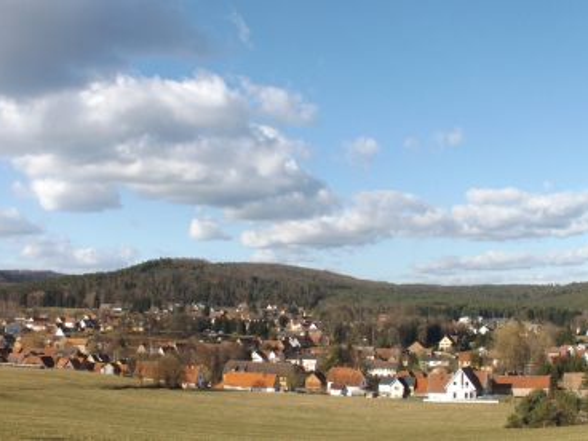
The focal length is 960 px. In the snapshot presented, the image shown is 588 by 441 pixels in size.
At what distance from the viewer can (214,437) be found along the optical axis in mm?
43820

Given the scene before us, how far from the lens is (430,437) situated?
47.0 m

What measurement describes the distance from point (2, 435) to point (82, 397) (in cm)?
3969

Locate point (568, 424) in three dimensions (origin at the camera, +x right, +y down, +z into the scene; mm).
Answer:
(16098, 12048, 57761)

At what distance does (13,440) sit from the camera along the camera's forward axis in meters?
31.3

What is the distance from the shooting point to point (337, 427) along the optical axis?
57778 millimetres

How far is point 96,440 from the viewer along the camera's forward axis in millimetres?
35328

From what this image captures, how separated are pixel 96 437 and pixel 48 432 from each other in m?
2.25

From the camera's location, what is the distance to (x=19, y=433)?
35348 mm

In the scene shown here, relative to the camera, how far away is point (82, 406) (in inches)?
2521

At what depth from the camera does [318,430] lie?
53997 millimetres

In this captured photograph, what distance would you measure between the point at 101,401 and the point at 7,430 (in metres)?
33.9

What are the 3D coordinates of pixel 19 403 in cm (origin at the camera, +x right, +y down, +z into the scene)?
(-1787, 1190, 6111)

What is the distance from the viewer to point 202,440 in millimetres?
41353

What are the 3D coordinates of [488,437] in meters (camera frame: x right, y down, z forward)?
(9.33, 10.50, 47.09)
